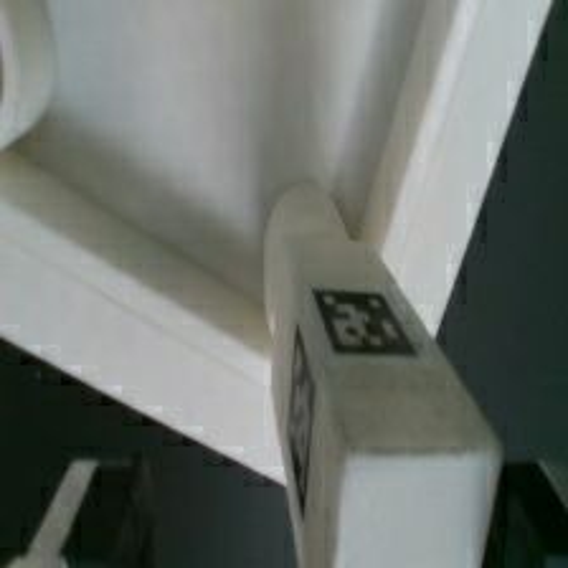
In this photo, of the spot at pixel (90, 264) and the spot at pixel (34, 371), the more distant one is the spot at pixel (34, 371).
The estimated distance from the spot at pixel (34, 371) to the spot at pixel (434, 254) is 6.5 inches.
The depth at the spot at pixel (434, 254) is 5.6 inches.
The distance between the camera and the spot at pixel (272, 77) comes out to 5.9 inches.
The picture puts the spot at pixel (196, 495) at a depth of 7.5 inches.
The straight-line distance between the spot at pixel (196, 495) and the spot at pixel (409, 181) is 5.0 inches.
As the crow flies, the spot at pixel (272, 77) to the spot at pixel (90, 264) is 2.9 inches.
